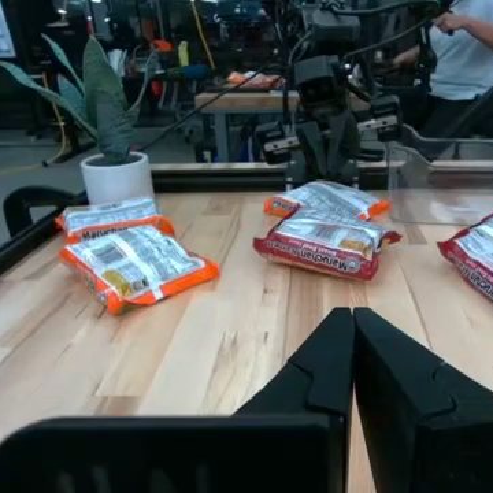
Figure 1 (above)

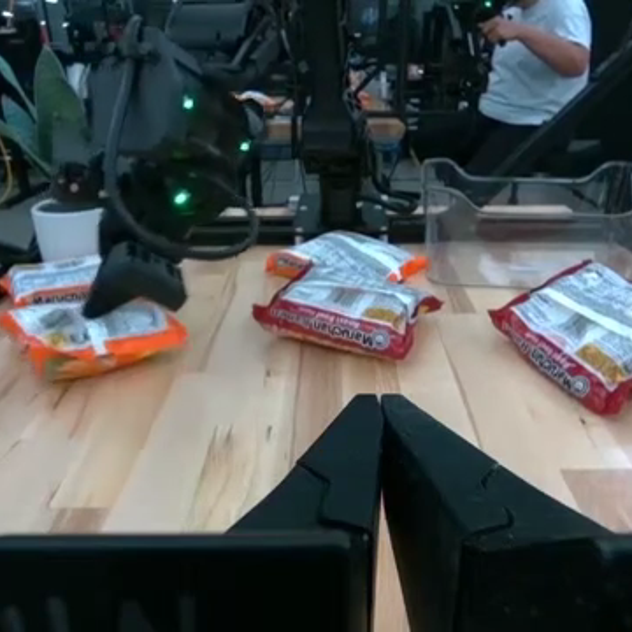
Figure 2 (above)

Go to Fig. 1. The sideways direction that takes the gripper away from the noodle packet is right.
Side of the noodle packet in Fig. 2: right.
